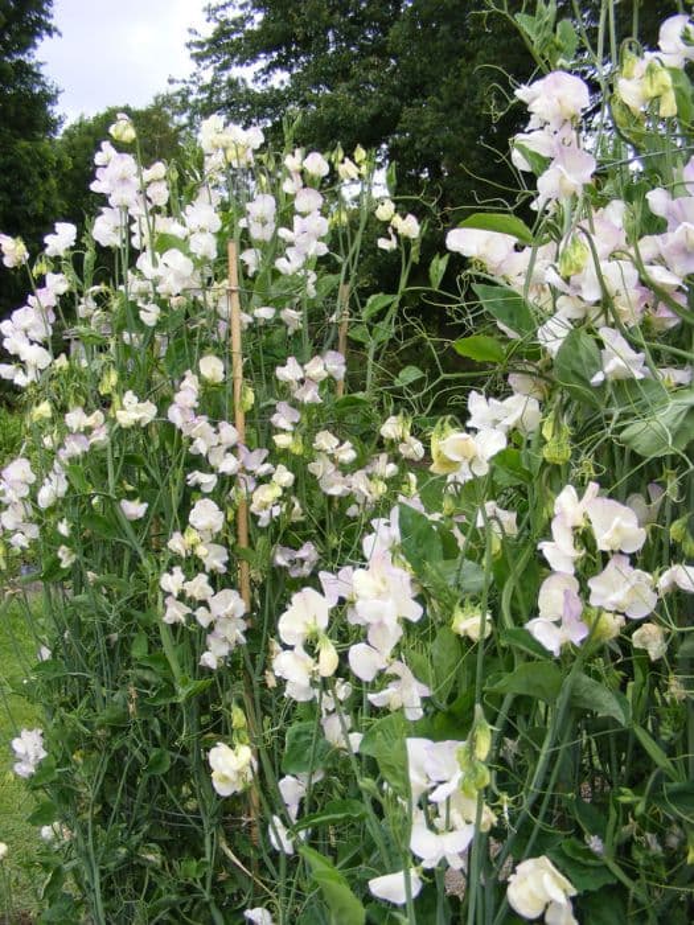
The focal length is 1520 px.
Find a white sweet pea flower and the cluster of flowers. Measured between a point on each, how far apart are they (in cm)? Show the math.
White sweet pea flower: pixel (555, 99), depth ≈ 122.0 cm
Cluster of flowers: pixel (368, 612), depth ≈ 121.9 cm
Gap across the image ≈ 43.8 cm
Depth gap = 122.0 - 121.9 = 0.1 cm
Distance = √(gap across the image² + depth gap²) = √(43.8² + 0.1²) = 43.8 cm
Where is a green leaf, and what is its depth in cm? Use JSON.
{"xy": [389, 751], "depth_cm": 122.0}
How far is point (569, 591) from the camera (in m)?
1.162
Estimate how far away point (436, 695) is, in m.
1.277
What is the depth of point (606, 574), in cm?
116.6
